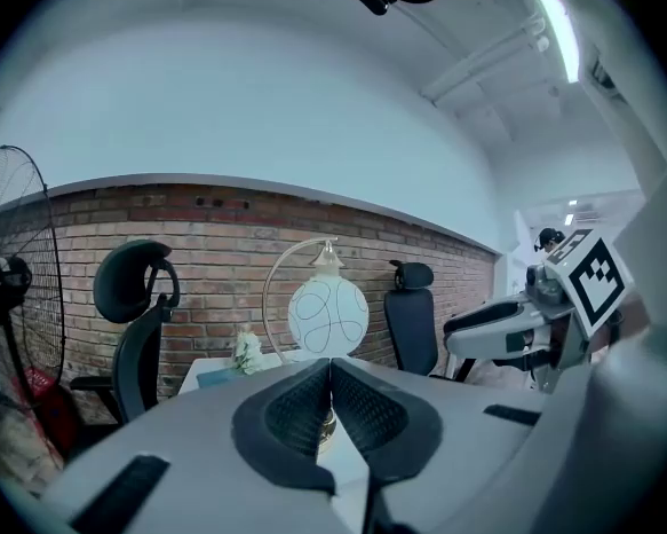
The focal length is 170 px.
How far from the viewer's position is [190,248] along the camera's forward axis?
559mm

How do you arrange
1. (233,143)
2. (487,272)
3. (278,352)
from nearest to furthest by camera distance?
(278,352)
(233,143)
(487,272)

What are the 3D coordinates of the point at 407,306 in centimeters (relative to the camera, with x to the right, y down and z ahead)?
(37.1, 19.5, 80.2)

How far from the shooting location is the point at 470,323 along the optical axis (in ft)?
0.603

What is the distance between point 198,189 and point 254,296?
1.659 feet

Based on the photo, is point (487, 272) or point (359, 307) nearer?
point (359, 307)

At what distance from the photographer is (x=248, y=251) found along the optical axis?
0.663m

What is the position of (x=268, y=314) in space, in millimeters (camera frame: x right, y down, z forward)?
(-279, 202, 688)

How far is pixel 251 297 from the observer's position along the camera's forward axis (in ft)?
2.166

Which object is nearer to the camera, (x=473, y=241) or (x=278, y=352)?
(x=278, y=352)

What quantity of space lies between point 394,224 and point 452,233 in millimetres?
557

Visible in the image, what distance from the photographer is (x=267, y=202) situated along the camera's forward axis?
0.697 m

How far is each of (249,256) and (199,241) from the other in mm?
214

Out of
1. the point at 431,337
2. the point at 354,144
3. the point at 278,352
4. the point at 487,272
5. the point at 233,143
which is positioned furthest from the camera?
the point at 487,272

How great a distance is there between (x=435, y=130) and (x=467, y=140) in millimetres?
887

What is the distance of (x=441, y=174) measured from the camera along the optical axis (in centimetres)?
109.5

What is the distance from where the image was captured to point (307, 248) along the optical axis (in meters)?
0.776

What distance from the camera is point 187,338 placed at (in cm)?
52.9

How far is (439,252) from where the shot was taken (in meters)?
1.259

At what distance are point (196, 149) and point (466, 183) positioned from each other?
198.2 cm

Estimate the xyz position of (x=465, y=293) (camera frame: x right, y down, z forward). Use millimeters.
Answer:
(1337, 261, 1484)

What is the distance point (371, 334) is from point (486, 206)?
203.6 centimetres
